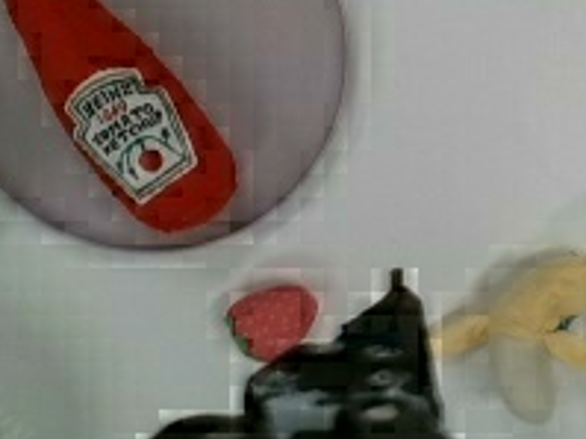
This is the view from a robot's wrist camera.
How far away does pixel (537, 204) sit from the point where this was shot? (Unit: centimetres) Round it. The camera sees pixel (537, 204) at a depth of 56 cm.
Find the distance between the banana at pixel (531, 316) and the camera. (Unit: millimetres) The estimated depth of the banana at pixel (531, 316) from the camera is 543 mm.
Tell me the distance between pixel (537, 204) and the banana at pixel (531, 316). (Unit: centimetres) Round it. The direct distance between pixel (537, 204) and the banana at pixel (531, 316) works out to 7 cm.
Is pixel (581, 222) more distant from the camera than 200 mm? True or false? True.
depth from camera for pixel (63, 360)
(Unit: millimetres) Pixel (63, 360) has a depth from the camera of 579 mm.
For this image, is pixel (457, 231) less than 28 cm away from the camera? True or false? False.
